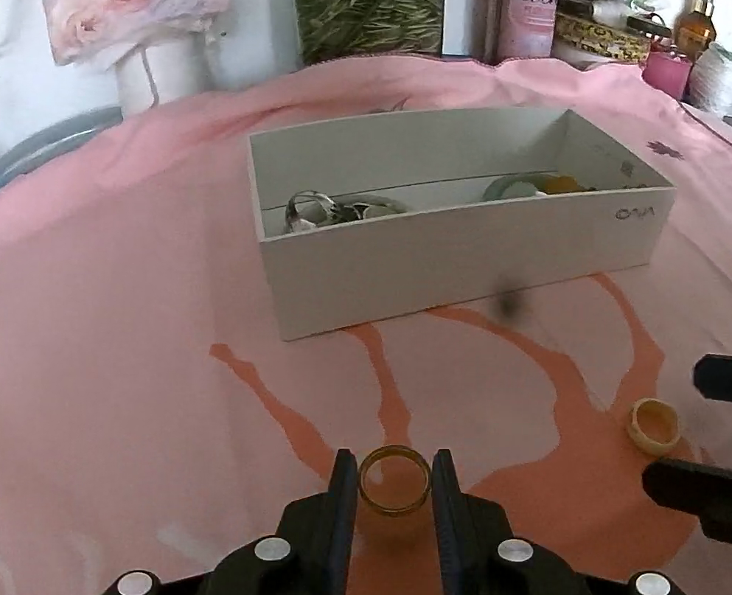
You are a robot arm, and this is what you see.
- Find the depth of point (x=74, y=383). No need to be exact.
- approximately 16 centimetres
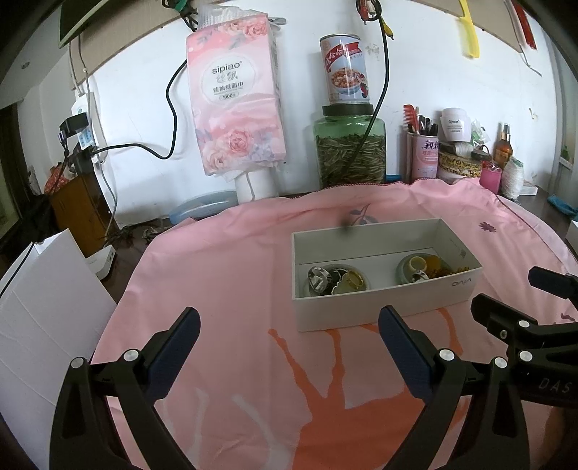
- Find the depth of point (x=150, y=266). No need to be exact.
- approximately 28 centimetres
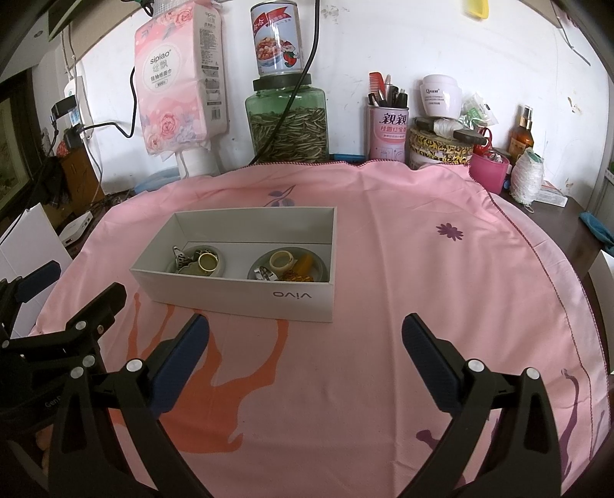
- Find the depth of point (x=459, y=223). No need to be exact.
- approximately 25 centimetres
